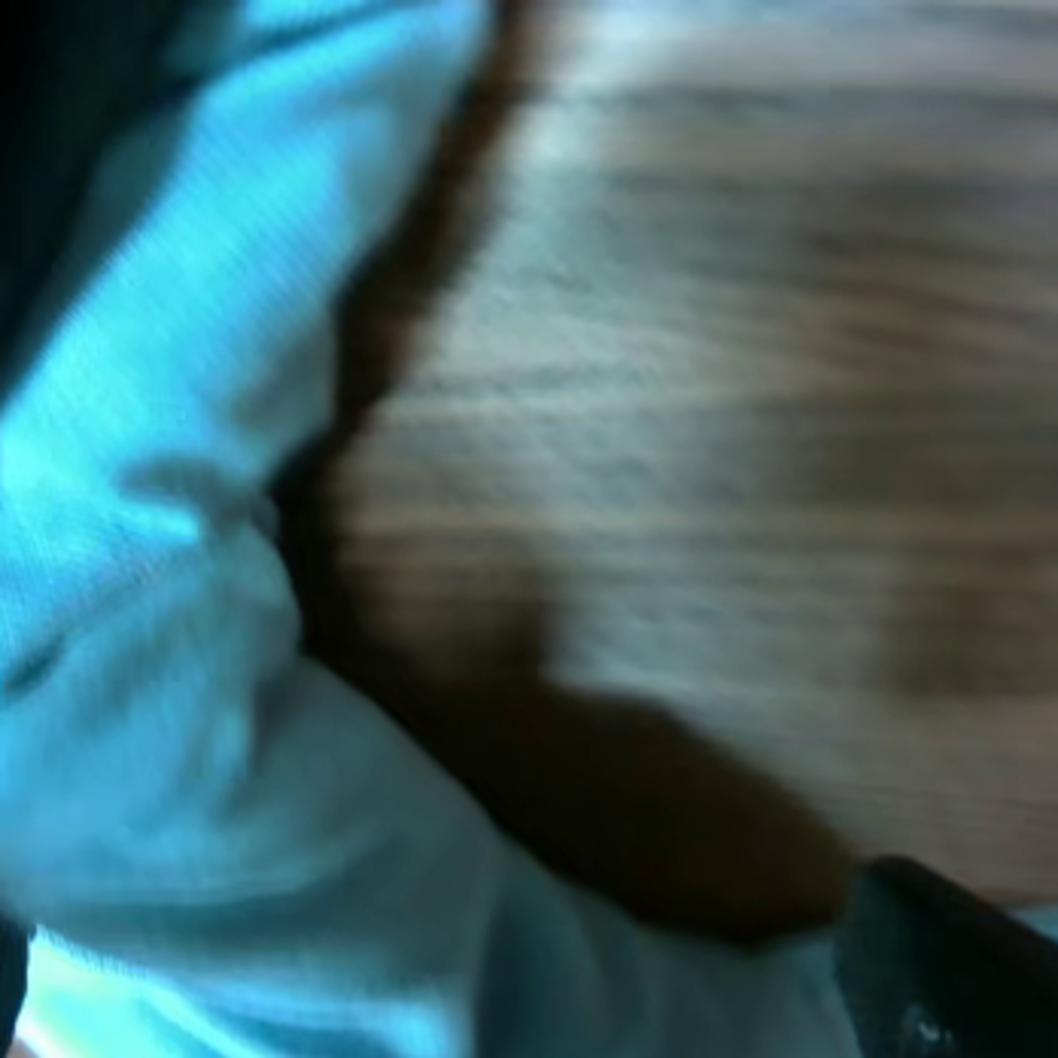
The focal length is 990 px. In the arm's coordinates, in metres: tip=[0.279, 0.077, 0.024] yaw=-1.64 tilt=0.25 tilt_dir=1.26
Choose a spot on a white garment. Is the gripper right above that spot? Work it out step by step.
White garment: pixel (53, 712)
Spot straight below the gripper: (499, 719)
Gap right in the image: about -0.036 m
Gap up in the image: about 0.018 m
Image right, in the arm's axes = (cos(yaw), sin(yaw)) = (cos(-1.64), sin(-1.64)) = (-0.069, -0.998)
Image up, in the arm's axes = (-sin(yaw), cos(yaw)) = (0.998, -0.069)
Move = gap right * image right + gap up * image up = -0.036 * (-0.069, -0.998) + 0.018 * (0.998, -0.069) = (0.020, 0.035) m
New position = tip + move = (0.279, 0.077) + (0.020, 0.035) = (0.299, 0.112) m
Length of the move = sqrt(0.020^2 + 0.035^2) = 0.040 m
Lined up (within 0.02 m)? 0.040 >= 0.02, so no
